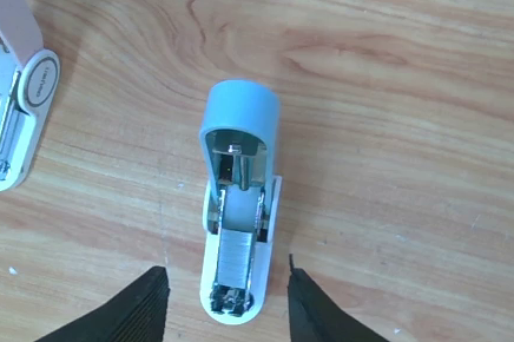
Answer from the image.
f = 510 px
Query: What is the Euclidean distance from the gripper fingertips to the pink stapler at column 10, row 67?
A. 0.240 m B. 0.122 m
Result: B.
